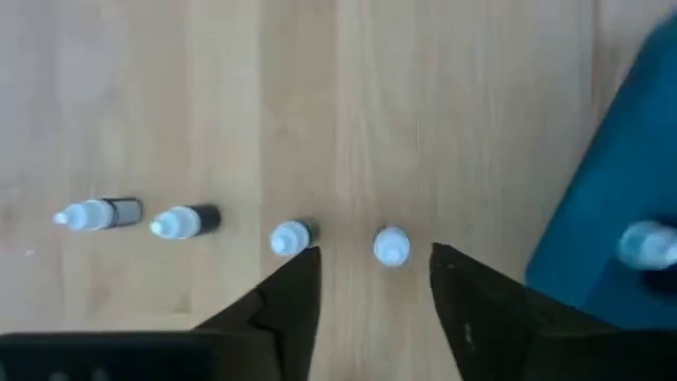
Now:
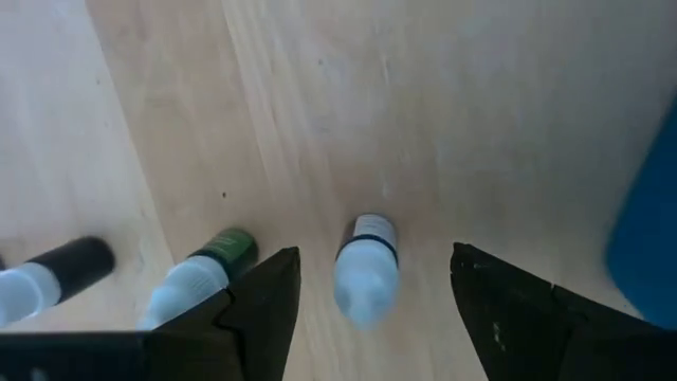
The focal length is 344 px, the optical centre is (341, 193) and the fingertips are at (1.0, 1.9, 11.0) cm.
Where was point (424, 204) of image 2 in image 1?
[426, 221]
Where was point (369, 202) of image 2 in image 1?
[394, 215]
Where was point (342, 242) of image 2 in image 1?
[374, 235]
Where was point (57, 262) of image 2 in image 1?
[199, 209]
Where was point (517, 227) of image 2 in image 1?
[478, 242]
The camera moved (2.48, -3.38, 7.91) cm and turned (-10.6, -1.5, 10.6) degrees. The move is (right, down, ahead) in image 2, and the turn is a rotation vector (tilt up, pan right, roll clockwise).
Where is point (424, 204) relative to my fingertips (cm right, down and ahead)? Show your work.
Same point in image 1: (426, 221)
Lens distortion: small
Corrected for the turn = (426, 221) rotated by (10.6, 1.5, -10.6) degrees = (434, 140)
Parallax in y = 140 - 204 = -64 px
Pixels from centre = 140 - 193 = -53 px
Depth = (focal length * move down - pixels from centre * move ahead) / parallax = (344 * (-3.38) - (-53) * 7.91) / (-64) = (-1162.72 - (-419.23)) / (-64) = -743.49 / (-64) = 11.6 cm
Right of the camera = (x - centre x) * depth / focal length = (424 - 341) * 11.6 / 344 = 2.8 cm
Down from the camera = (y - centre y) * depth / focal length = (204 - 193) * 11.6 / 344 = 0.4 cm
From the fingertips = (right, down, depth) - fingertips = (2.8, 0.4, 11.6) - (1.0, 1.9, 11.0) = (1.8, -1.5, 0.6) cm
Between the fingers? maybe
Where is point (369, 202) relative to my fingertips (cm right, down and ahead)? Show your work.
Same point in image 1: (394, 215)
Lens distortion: small
Corrected for the turn = (394, 215) rotated by (10.6, 1.5, -10.6) degrees = (401, 140)
Parallax in y = 140 - 202 = -62 px
Pixels from centre = 140 - 193 = -53 px
Depth = (focal length * move down - pixels from centre * move ahead) / parallax = (344 * (-3.38) - (-53) * 7.91) / (-62) = (-1162.72 - (-419.23)) / (-62) = -743.49 / (-62) = 12.0 cm
Right of the camera = (x - centre x) * depth / focal length = (369 - 341) * 12.0 / 344 = 1.0 cm
Down from the camera = (y - centre y) * depth / focal length = (202 - 193) * 12.0 / 344 = 0.3 cm
From the fingertips = (right, down, depth) - fingertips = (1.0, 0.3, 12.0) - (1.0, 1.9, 11.0) = (0.0, -1.6, 1.0) cm
Between the fingers? no
